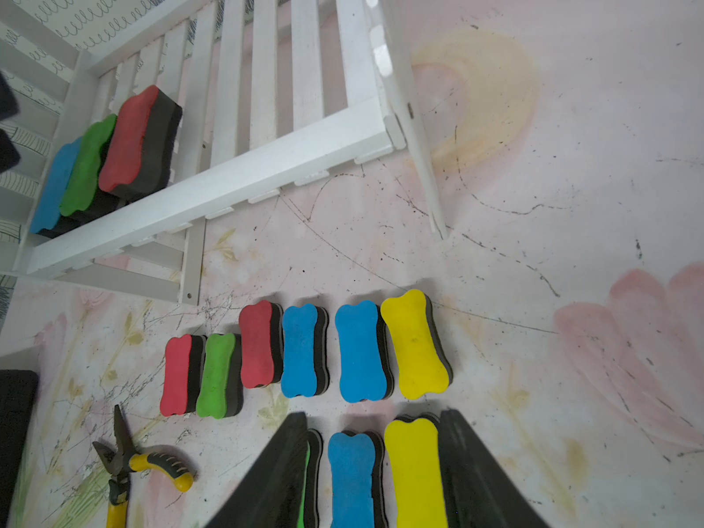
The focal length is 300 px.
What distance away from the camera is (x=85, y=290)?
0.459 m

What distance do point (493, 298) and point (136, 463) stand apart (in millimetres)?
368

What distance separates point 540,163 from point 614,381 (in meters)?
0.155

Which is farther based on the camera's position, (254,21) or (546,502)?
(254,21)

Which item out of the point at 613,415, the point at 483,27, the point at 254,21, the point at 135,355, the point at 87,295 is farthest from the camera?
the point at 87,295

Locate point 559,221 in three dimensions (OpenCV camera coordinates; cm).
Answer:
(15.7, -3.0, 21.4)

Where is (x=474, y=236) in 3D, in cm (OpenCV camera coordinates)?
(10.2, -2.1, 23.7)

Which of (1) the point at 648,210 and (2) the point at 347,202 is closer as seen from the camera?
(1) the point at 648,210

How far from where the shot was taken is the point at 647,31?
0.219 metres

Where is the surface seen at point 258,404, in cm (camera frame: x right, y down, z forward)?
(-8.6, 12.2, 28.5)

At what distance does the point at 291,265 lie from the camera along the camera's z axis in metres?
0.310

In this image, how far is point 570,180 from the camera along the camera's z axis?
217 mm

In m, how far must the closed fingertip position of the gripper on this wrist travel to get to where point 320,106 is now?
0.145

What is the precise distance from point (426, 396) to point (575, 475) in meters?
0.098

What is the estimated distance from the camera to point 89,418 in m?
0.381

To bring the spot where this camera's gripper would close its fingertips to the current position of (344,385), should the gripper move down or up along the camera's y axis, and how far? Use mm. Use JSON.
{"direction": "down", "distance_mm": 39}

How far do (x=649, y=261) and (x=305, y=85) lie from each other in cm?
24.4

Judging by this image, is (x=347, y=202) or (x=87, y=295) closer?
(x=347, y=202)

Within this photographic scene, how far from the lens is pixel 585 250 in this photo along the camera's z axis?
202 mm

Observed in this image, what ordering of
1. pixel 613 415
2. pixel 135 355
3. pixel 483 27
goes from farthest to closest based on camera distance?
pixel 135 355
pixel 483 27
pixel 613 415

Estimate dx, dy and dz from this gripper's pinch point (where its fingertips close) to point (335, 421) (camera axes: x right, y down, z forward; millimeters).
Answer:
(-19, 72, 153)

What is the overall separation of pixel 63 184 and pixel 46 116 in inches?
3.42

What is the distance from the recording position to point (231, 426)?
29.1cm

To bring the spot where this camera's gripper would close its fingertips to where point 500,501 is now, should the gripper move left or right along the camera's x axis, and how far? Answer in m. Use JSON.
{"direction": "right", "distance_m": 0.024}

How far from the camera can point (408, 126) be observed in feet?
0.414

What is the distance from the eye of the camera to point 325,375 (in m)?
0.255

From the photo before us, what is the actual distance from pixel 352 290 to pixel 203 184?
0.485 ft
